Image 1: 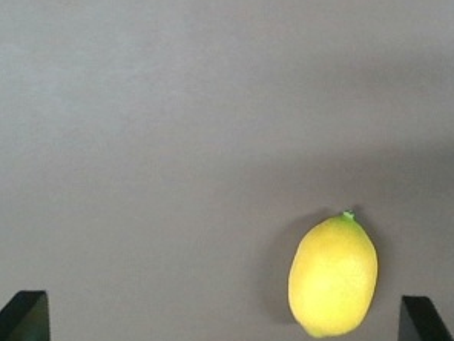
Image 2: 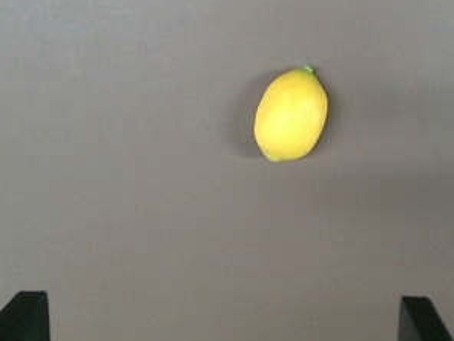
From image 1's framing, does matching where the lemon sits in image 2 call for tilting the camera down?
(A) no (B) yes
(B)
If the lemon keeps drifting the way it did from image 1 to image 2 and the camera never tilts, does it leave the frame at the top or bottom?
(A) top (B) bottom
(A)
